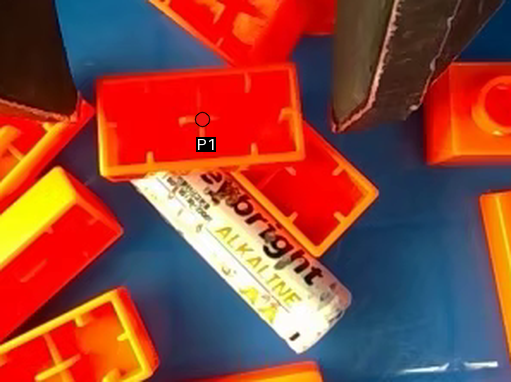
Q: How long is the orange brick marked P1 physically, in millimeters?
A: around 34 millimetres
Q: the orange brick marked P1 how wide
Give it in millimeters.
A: Roughly 17 millimetres.
